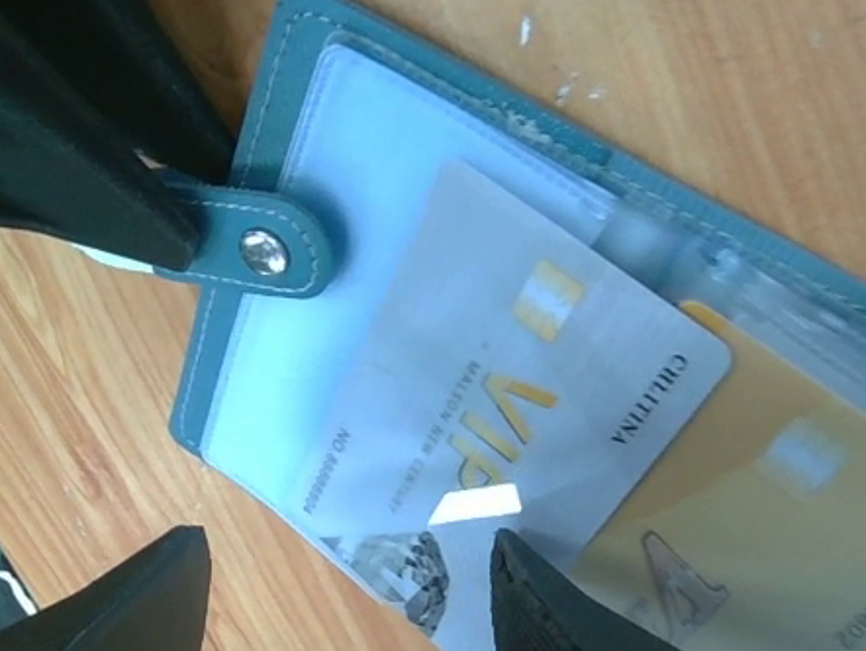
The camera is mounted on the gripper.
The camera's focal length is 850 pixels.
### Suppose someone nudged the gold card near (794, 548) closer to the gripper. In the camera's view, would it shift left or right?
left

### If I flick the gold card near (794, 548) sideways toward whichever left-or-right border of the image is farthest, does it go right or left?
left

